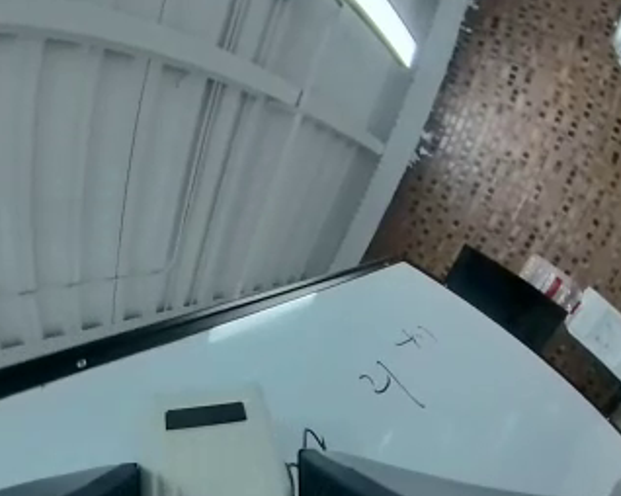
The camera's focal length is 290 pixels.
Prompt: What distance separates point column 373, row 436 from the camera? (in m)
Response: 0.158 metres

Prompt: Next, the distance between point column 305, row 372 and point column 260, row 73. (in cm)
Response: 150.3 centimetres

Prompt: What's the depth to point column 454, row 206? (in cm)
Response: 246.5 centimetres

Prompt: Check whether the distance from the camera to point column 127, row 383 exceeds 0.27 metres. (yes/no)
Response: no

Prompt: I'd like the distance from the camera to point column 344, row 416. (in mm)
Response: 162 millimetres

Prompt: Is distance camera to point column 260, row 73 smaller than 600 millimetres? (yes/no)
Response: no

